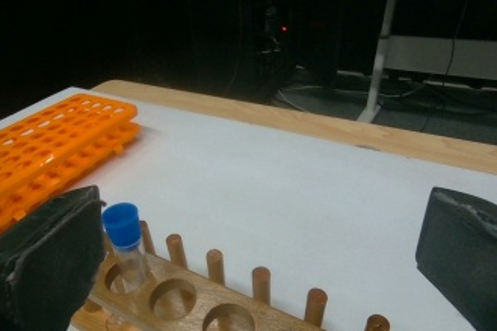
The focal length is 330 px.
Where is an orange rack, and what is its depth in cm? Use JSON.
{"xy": [15, 168], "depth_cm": 33.3}
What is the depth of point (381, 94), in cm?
182.8
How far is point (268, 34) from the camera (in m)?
1.928
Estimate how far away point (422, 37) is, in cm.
142.6
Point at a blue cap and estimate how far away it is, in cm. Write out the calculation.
Location: (121, 219)
Endpoints: (118, 205), (125, 249)
Size in pixels = √((125 − 118)² + (249 − 205)²) = 45 px
Physical size ≈ 2.1 cm
Distance from the camera = focal length × physical size / size in pixels = 330 × 2.1 / 45 = 15.4 cm
